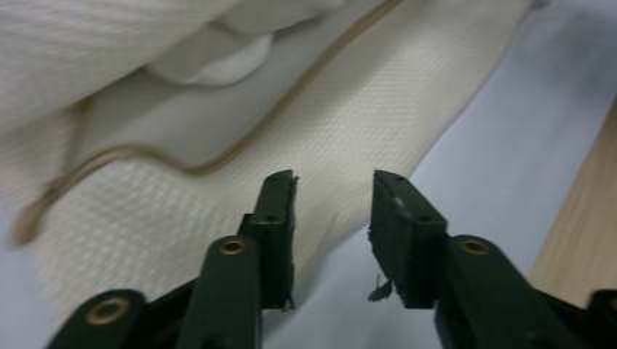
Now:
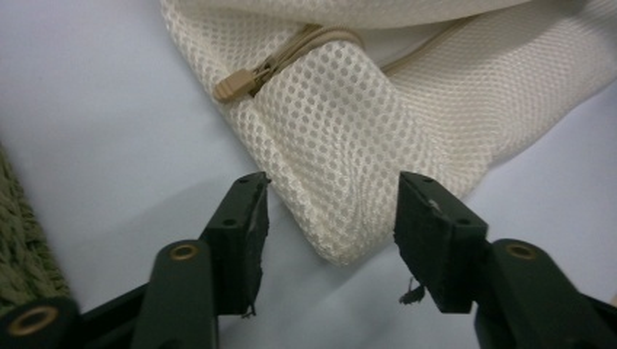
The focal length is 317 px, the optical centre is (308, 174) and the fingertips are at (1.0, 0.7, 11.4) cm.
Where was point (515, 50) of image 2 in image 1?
[360, 90]
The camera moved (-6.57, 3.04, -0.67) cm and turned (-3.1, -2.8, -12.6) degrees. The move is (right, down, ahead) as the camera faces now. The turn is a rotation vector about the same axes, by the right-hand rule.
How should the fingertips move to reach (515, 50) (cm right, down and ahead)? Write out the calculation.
Same point in image 1: (360, 90)
Lens distortion: small
Corrected for the turn = (360, 90) rotated by (3.1, 2.8, 12.6) degrees = (396, 86)
Disparity in x = 396 − 515 = -119 px
Pixels from centre = 396 − 308 = 88 px
Depth = (focal length × move right − pixels from centre × move ahead) ÷ disparity = (317 × (-6.57) − 88 × (-0.67)) ÷ (-119) = (-2082.69 − (-58.96)) ÷ (-119) = -2023.73 ÷ (-119) = 17.0 cm
Right of the camera ≈ 11.2 cm
Down from the camera ≈ -6.8 cm
Offset = (right, down, depth) − fingertips = (11.2, -6.8, 17.0) − (1.0, 0.7, 11.4) = (10.2, -7.5, 5.6) cm
Between the fingers? no
